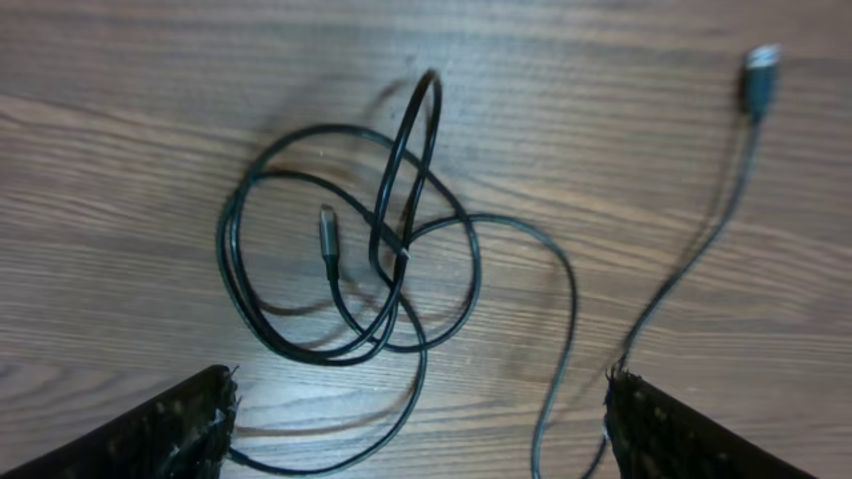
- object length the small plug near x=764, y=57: 4.6 cm
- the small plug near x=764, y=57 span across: 2.2 cm
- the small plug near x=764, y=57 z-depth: 27.9 cm
